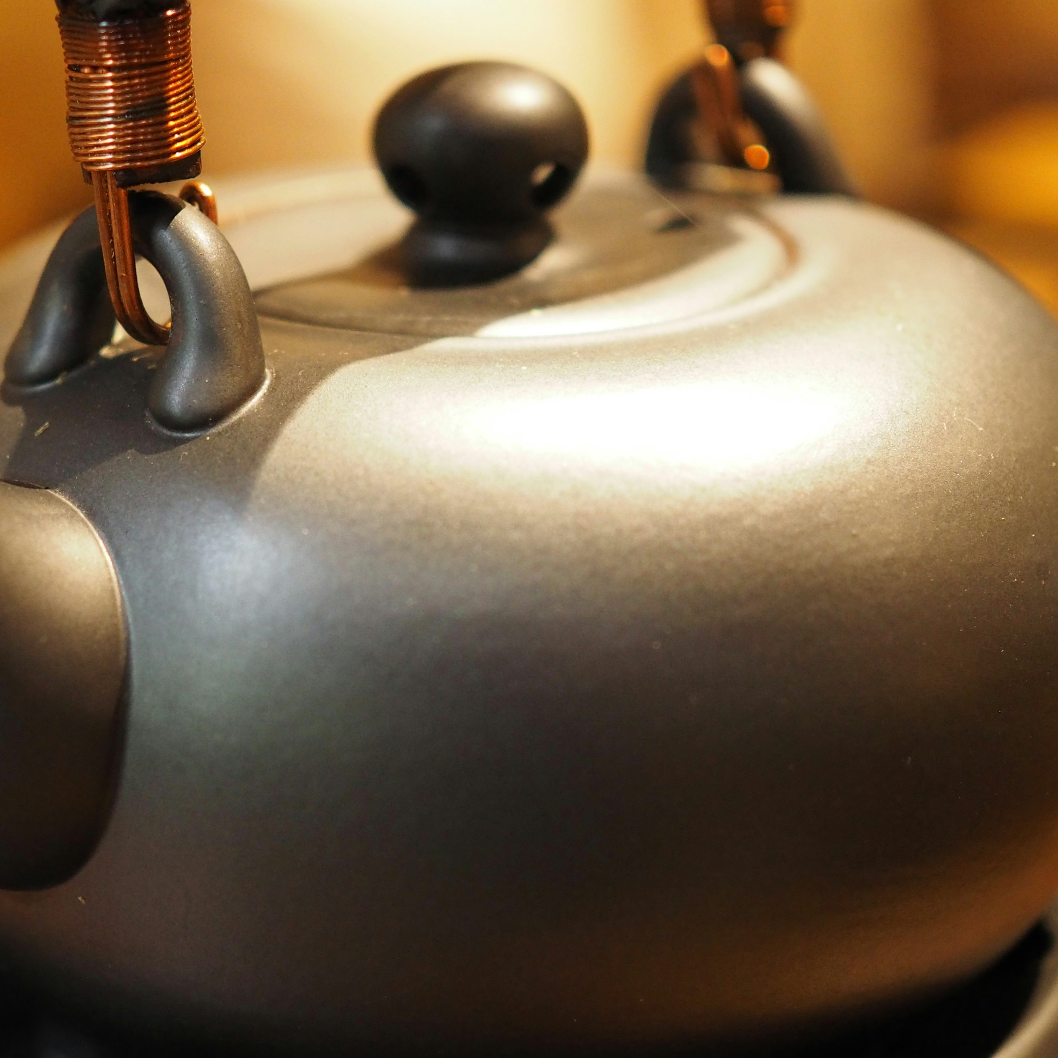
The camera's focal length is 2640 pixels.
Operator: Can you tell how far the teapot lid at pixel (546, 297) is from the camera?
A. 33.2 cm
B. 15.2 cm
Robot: A.
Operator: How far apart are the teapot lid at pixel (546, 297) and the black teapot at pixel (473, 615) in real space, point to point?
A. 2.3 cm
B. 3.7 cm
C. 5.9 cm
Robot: C.
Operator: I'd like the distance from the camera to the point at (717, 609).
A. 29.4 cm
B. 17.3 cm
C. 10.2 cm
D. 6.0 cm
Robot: A.
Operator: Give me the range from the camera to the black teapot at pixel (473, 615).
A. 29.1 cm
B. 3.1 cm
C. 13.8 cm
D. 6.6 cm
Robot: A.
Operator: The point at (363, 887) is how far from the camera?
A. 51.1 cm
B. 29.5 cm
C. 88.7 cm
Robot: B.
